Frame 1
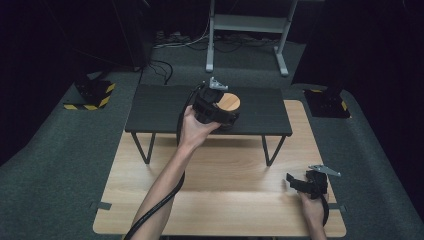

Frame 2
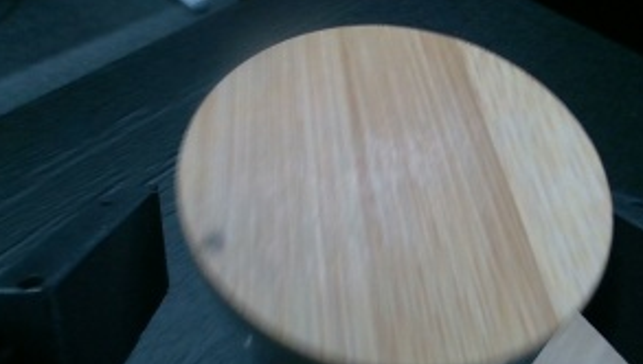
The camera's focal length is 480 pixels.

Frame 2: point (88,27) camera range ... 6.0 ft
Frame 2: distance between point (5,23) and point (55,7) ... 0.6 ft
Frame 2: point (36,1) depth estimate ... 6.3 ft
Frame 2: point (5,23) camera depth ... 6.0 ft
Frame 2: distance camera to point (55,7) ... 6.2 ft
